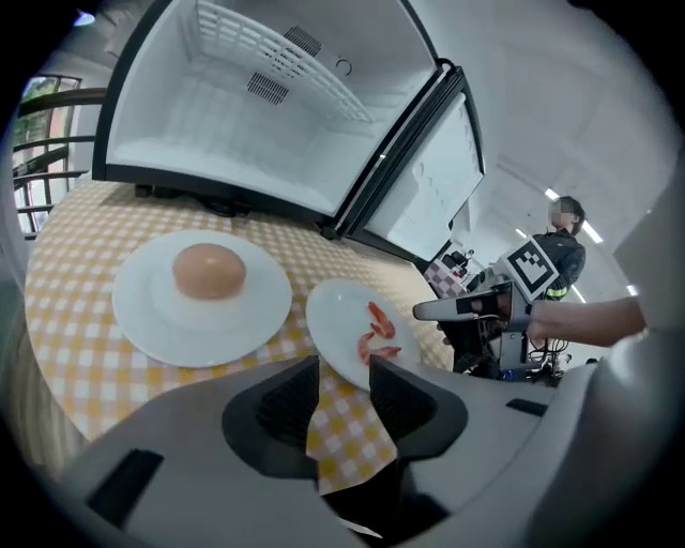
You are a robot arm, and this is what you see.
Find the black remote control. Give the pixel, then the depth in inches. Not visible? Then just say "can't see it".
can't see it
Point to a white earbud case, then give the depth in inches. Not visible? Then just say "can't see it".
can't see it
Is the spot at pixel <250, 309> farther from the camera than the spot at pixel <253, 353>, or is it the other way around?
Probably the spot at pixel <250, 309>.
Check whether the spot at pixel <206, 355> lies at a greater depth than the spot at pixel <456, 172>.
No
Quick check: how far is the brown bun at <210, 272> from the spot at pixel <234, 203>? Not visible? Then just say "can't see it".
approx 6.1 inches
